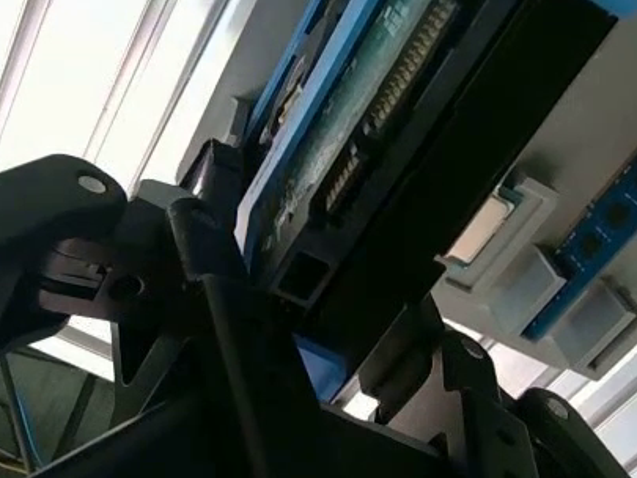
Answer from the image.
Which is farther out, the point at (294,272) or the point at (618,58)? Return JSON.

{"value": "point at (618,58)"}

How far back from the lens is the point at (587,448)? I need it in centimeters. Return JSON.

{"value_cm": 10.9}

How much more remote from the camera is the point at (340,24) than the point at (455,65)? I need it in centimeters. Return JSON.

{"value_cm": 4.1}

What is the Euclidean distance between the point at (455,65) and the point at (276,307)? I need it in centimeters. Return JSON.

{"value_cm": 4.3}

camera to the point at (276,307) distance pls
I need it in centimeters. Return JSON.

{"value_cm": 9.7}

does the camera sit more than 22 cm from the point at (444,206)
Return JSON.

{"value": false}

